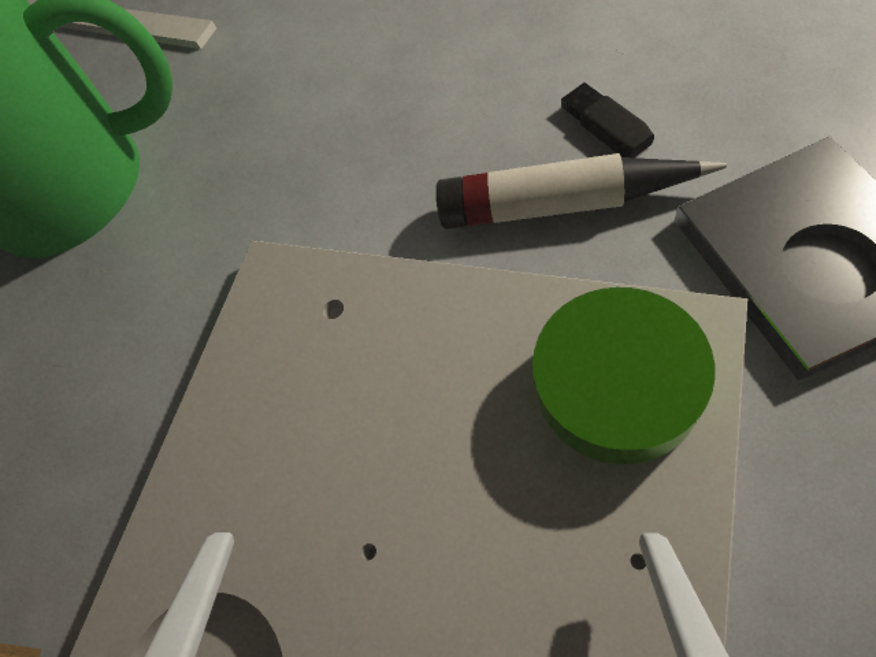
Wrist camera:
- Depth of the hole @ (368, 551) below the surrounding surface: 0.3 inches
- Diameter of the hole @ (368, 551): 0.2 inches
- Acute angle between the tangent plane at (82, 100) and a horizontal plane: 85 degrees
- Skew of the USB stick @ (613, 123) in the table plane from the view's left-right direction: 55 degrees
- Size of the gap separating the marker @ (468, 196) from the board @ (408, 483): 0.6 inches
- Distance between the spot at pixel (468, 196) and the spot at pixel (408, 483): 3.9 inches
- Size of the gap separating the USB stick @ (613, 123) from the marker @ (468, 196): 0.3 inches
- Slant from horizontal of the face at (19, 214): 84 degrees
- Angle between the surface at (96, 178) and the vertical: 7 degrees
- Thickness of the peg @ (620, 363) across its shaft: 1.8 inches
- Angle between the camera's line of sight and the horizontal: 62 degrees
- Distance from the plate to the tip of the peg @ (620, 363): 0.7 inches
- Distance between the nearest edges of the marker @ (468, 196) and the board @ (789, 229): 0.2 inches
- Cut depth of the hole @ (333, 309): 0.2 inches
